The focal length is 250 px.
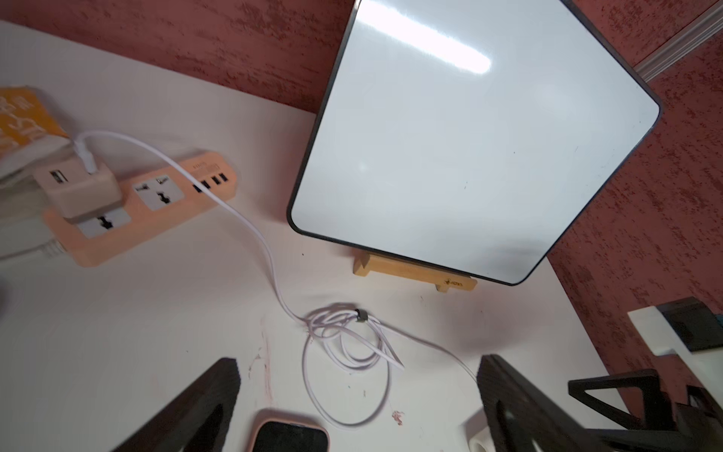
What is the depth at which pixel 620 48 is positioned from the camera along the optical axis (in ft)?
1.693

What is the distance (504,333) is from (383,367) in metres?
0.267

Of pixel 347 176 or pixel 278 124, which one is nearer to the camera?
pixel 347 176

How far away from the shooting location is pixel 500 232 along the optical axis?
1.224ft

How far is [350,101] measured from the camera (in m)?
0.235

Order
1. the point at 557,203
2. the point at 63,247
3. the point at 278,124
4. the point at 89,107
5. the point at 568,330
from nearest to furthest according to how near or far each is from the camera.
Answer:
1. the point at 63,247
2. the point at 89,107
3. the point at 557,203
4. the point at 278,124
5. the point at 568,330

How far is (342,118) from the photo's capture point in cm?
24.1

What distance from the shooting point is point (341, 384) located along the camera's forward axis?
0.951 ft

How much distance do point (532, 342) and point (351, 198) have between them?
45.8 cm

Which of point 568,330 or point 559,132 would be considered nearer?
point 559,132

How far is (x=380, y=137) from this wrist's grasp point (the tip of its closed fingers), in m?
0.213

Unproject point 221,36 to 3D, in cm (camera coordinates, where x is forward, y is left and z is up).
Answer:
(36.8, 20.0, 25.5)

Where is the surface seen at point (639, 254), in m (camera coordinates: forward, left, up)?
(0.578, -0.642, -0.064)

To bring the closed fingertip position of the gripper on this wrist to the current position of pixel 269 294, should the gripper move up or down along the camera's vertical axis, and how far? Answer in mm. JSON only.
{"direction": "down", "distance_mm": 27}

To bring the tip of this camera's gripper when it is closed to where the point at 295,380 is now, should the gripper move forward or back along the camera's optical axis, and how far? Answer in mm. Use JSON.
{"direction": "forward", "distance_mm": 175}

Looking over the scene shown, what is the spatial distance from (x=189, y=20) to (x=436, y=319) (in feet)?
1.765

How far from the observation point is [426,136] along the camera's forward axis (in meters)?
0.270

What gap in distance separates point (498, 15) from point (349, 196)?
208 mm

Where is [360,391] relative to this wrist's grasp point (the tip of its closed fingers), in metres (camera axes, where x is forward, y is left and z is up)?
(0.201, -0.001, -0.133)

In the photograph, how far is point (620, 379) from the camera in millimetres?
273

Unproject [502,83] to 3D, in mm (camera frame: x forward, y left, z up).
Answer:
(260, -147, 135)

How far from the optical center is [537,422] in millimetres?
66

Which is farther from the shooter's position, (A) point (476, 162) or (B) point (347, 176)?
(A) point (476, 162)

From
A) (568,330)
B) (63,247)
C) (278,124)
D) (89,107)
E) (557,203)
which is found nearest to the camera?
(63,247)

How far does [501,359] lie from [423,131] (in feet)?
0.738

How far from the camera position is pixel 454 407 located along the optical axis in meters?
0.344

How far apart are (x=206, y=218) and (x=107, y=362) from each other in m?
0.151
